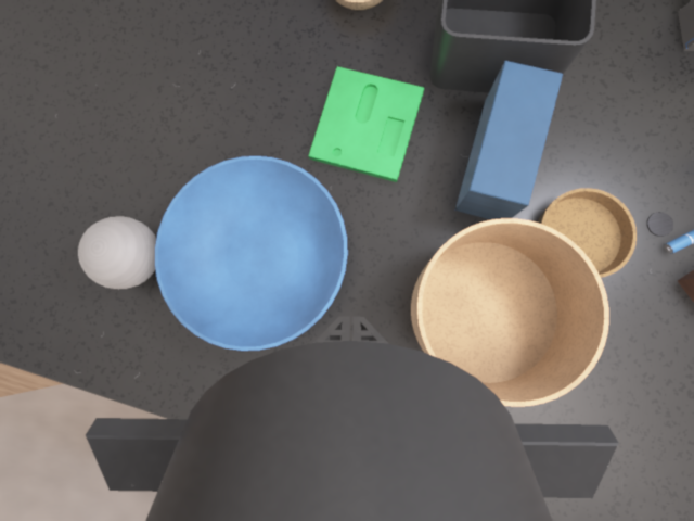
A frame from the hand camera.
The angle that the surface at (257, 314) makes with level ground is 34 degrees.
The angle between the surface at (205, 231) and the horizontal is 37 degrees.
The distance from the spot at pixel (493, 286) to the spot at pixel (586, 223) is 10.6 centimeters.
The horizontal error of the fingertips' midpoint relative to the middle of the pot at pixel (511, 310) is 10.9 centimeters.
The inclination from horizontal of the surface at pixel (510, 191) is 0 degrees.
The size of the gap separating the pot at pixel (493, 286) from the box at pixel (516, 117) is 1.7 centimeters.
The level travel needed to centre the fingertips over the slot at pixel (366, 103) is 21.4 centimeters.
